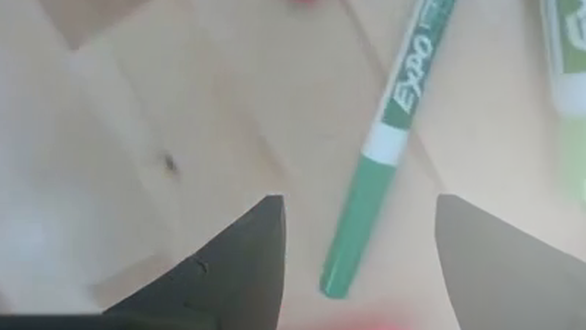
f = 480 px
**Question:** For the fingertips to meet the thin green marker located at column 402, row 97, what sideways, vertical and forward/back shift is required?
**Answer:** Go 1.4 cm right, 1.7 cm up and 3.3 cm forward.

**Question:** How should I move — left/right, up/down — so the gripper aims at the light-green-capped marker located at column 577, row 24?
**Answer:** I'd say 5.4 cm right and 3.9 cm up.

